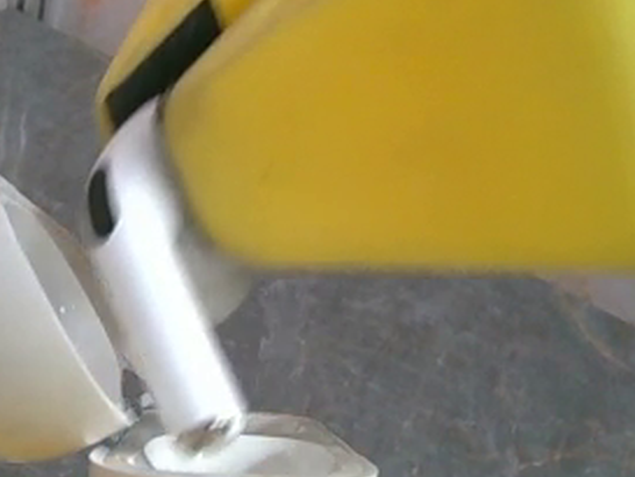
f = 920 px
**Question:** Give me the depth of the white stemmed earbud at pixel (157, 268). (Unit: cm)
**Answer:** ~7.0cm

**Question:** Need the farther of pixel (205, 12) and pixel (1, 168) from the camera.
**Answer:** pixel (1, 168)

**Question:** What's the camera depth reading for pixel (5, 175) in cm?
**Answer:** ~59.8cm

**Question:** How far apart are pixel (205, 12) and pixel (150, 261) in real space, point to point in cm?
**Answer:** ~3.0cm

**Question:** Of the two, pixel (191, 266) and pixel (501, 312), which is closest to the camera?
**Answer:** pixel (191, 266)

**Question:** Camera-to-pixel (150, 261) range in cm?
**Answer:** ~7.0cm

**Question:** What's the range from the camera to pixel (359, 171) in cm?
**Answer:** ~7.0cm

